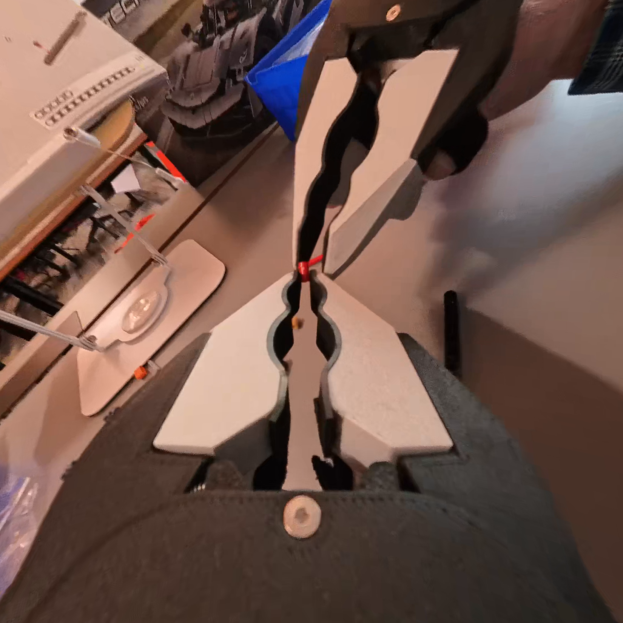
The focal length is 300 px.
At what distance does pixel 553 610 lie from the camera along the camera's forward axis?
0.137 ft

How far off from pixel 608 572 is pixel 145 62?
48.2 cm

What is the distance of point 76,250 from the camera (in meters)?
3.86

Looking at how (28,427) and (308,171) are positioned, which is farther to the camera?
(28,427)

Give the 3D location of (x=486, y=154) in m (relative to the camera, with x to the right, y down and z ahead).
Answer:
(0.147, -0.131, 0.256)

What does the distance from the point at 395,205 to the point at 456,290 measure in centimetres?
9.5

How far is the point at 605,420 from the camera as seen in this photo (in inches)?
5.35

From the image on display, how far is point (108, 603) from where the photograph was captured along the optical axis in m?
0.04

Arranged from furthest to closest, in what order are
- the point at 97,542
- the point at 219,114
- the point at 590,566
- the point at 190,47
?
the point at 219,114, the point at 190,47, the point at 590,566, the point at 97,542

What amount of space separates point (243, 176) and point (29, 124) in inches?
10.83

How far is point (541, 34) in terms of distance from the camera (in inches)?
5.47

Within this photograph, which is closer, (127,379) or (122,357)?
(127,379)

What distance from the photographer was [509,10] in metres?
0.10

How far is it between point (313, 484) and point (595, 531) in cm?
12.3

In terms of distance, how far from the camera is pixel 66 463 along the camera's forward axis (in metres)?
0.30

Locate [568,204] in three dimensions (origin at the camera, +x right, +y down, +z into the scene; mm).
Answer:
(165, -69, 198)

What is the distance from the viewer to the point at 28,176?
23.8 cm
